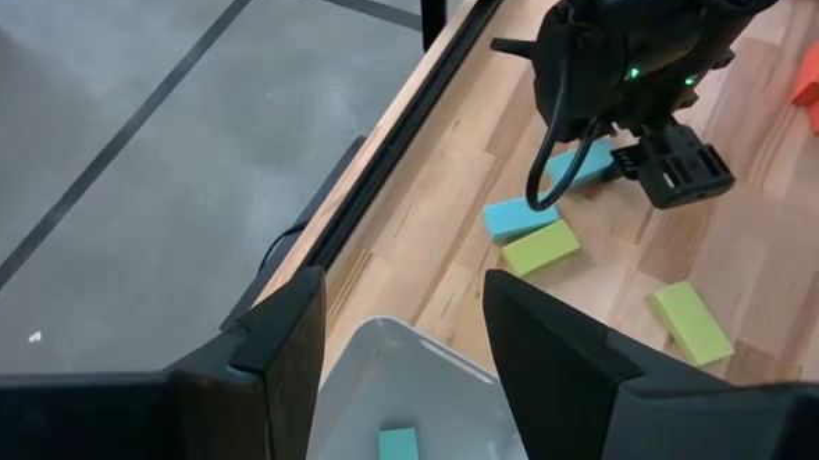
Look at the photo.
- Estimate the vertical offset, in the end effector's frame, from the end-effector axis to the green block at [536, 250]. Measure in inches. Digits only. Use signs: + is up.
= -4.2
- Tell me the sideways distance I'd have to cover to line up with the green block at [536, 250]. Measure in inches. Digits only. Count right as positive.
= +5.0
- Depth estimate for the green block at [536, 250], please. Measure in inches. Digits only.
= 15.3
